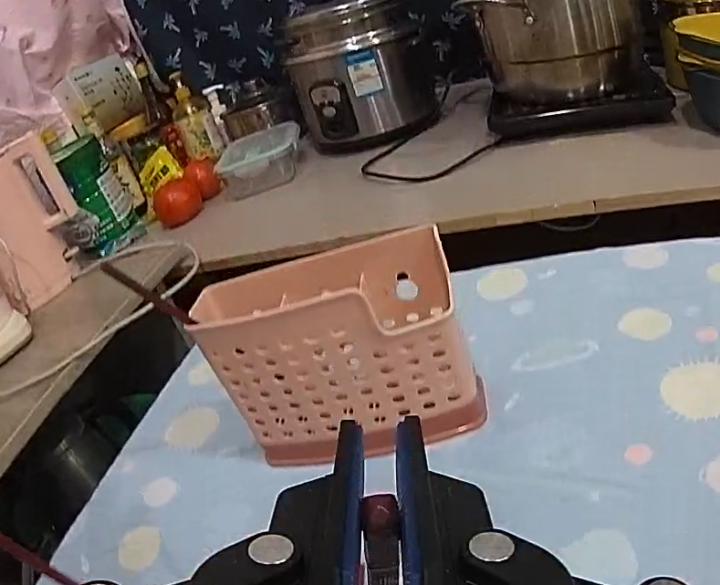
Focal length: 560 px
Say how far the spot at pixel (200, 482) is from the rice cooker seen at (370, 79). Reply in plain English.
I get 685 mm.

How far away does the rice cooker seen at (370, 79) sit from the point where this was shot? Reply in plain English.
Looks like 886 mm.

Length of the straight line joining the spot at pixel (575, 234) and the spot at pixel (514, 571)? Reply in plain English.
I'd say 628 mm.

